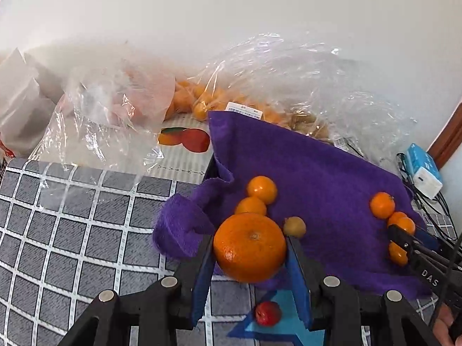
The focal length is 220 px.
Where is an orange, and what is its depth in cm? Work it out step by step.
Location: (250, 243)
Edge pixels: (213, 247), (286, 247)
Apparent size = 286 - 213 = 73 px
Real size ~ 3.8 cm
Distance = focal length * real size / apparent size = 220 * 3.8 / 73 = 11.5 cm
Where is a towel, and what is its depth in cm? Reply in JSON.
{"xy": [327, 187], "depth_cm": 30.3}
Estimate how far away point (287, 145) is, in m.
0.31
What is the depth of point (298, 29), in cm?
30.6
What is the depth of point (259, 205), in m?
0.21
